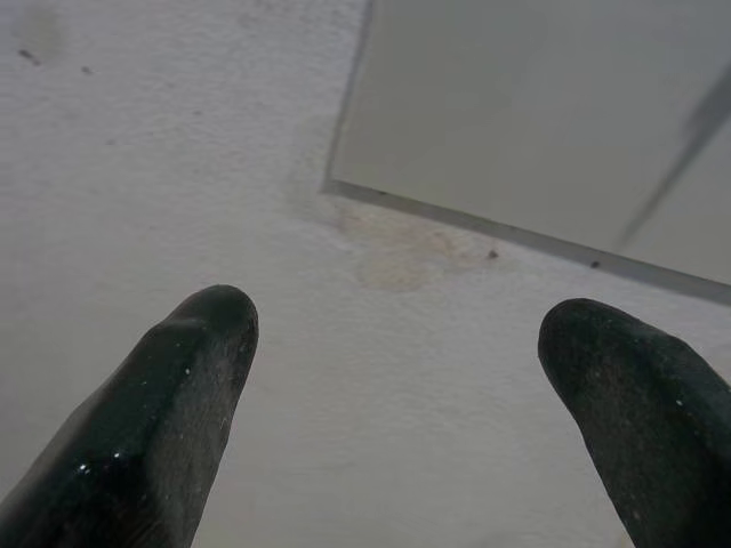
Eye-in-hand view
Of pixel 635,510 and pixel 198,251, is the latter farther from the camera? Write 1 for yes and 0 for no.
1
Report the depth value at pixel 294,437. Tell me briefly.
Close to 0.318 m.
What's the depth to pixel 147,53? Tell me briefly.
0.207 m.
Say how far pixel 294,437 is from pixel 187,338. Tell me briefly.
About 0.265 m.
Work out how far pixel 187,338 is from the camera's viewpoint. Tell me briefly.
Somewhere near 0.074 m.
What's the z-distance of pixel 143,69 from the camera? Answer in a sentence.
I'd say 0.211 m.
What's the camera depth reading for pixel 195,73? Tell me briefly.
0.210 m, roughly.
